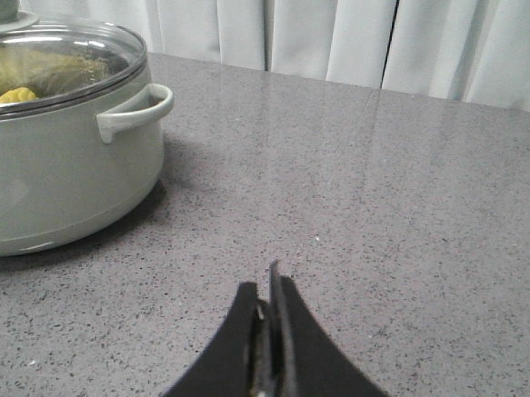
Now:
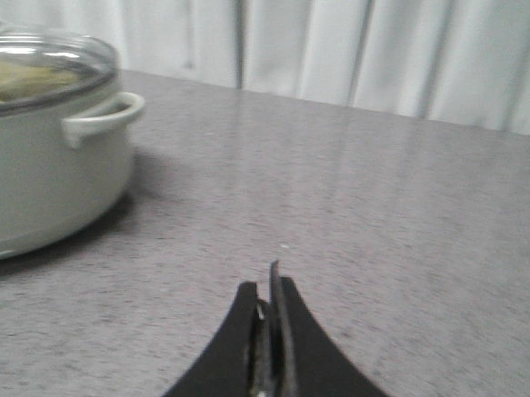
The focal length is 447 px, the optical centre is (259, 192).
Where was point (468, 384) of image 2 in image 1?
[509, 386]
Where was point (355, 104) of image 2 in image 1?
[385, 86]
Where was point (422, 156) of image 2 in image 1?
[457, 142]
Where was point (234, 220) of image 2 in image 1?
[266, 211]
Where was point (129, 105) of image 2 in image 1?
[159, 99]
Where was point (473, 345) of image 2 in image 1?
[513, 345]
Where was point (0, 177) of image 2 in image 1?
[40, 173]
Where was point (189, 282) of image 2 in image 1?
[224, 276]
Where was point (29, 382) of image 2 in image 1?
[74, 376]
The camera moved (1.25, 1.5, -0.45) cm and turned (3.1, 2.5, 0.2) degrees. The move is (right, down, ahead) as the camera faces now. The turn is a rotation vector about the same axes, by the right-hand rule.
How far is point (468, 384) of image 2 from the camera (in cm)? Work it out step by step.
Same point in image 1: (509, 386)
Lens distortion: small
With the camera's turn undone = (509, 386) rotated by (-3.1, -2.5, -0.2) degrees = (491, 410)
Disparity in y = 410 - 384 = 26 px
Pixels from centre = 410 - 192 = 218 px
Depth = (focal length * move down - pixels from centre * move ahead) / disparity = (447 * 1.5 - 218 * (-0.45)) / 26 = (670.5 - (-98.1)) / 26 = 768.6 / 26 = 29.6 cm
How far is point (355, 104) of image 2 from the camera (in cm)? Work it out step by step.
Same point in image 1: (385, 86)
Lens distortion: small
With the camera's turn undone = (385, 86) rotated by (-3.1, -2.5, -0.2) degrees = (363, 112)
Disparity in x = 363 - 355 = 8 px, too small to triangulate
Depth by eye ~ 75.3 cm
